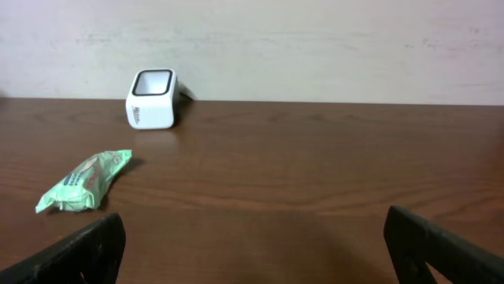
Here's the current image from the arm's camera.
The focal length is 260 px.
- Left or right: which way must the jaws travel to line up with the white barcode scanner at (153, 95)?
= left
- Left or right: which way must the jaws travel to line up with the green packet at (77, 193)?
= left
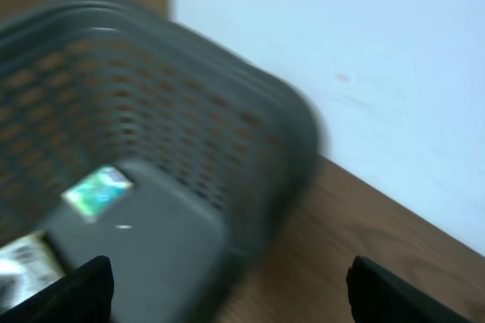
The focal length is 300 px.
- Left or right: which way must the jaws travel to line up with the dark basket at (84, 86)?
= left
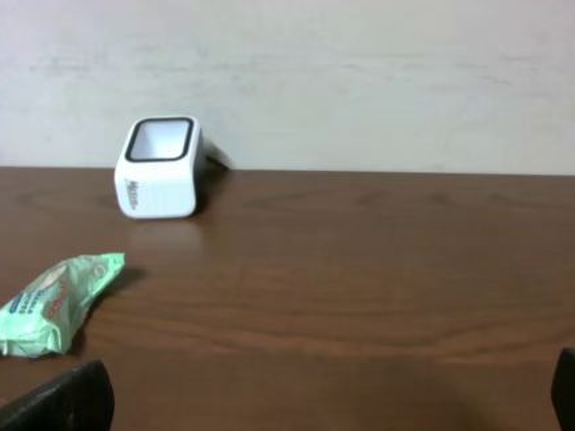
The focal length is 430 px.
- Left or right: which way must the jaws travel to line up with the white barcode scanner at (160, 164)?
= left
